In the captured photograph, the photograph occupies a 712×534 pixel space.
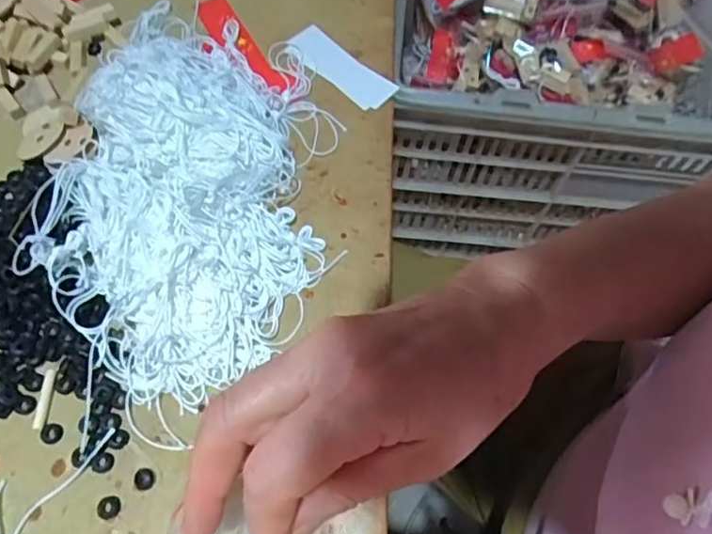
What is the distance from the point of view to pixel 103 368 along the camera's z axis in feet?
0.989

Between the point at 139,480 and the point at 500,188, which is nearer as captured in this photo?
the point at 139,480

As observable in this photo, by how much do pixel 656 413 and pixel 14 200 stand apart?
0.382 m

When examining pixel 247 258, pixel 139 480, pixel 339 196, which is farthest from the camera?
pixel 339 196

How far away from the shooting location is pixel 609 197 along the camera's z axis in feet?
2.087

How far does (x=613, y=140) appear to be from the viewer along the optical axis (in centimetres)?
54.4

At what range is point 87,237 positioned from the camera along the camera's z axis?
0.317 metres

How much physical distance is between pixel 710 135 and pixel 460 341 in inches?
17.46

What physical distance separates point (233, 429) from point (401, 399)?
0.192 ft

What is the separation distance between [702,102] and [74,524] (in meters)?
0.658

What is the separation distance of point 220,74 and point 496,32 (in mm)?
337

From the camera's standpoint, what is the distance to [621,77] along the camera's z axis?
0.634 meters

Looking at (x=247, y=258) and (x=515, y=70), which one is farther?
(x=515, y=70)

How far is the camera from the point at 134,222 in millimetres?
312

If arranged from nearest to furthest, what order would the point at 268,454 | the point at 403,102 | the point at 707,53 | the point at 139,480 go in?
the point at 268,454 < the point at 139,480 < the point at 403,102 < the point at 707,53

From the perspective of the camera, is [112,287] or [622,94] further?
[622,94]

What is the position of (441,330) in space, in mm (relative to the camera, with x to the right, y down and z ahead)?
(31, 23, 210)

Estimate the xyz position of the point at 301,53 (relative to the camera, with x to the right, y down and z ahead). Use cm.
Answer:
(-3.9, -15.3, 41.3)

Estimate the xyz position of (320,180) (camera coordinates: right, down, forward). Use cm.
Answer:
(-2.3, -5.5, 37.0)

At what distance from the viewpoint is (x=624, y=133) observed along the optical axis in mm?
532

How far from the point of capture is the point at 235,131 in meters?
0.350

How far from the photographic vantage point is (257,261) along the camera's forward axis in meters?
0.329

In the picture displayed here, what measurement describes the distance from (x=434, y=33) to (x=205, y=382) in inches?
17.95
